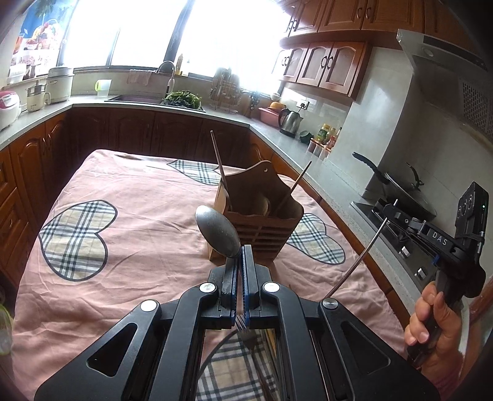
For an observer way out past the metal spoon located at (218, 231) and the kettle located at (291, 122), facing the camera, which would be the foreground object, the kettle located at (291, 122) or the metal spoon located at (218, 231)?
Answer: The kettle
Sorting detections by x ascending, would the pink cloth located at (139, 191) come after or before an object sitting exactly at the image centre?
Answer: Before
